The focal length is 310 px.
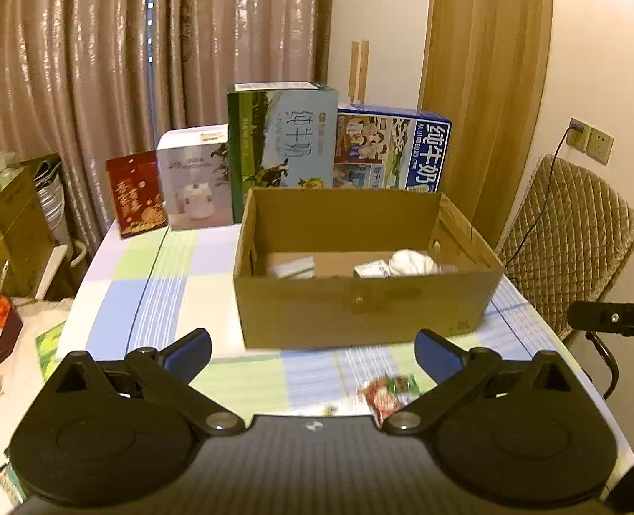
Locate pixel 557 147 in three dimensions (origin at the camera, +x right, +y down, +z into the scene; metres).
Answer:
(0.782, -0.356, 0.741)

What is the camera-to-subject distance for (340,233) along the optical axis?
54.1cm

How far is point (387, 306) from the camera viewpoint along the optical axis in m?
0.356

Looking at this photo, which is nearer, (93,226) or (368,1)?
(368,1)

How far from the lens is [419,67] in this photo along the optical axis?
2.135ft

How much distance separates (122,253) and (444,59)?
857mm

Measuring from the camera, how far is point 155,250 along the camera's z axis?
54.0 cm

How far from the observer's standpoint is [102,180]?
127.4 centimetres

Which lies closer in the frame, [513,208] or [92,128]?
[513,208]

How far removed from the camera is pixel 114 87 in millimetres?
1056

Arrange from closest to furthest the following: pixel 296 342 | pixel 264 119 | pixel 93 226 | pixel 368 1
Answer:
1. pixel 296 342
2. pixel 264 119
3. pixel 368 1
4. pixel 93 226

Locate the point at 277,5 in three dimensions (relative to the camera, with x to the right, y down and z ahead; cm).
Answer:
(-18.0, -116.2, 107.8)

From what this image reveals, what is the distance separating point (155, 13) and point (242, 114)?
1053 mm

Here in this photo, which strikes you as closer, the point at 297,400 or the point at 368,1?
the point at 297,400

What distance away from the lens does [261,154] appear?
54.9 centimetres

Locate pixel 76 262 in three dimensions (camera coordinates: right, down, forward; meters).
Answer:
(-1.209, 0.026, 1.226)

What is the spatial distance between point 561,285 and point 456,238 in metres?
0.590

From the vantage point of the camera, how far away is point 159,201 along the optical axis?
1.848 ft

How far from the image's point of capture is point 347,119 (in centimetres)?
58.9

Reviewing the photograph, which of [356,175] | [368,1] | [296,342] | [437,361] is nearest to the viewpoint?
[437,361]

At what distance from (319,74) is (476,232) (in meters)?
1.259

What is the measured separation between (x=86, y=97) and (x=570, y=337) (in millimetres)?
2119

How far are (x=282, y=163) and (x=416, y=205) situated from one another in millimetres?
261
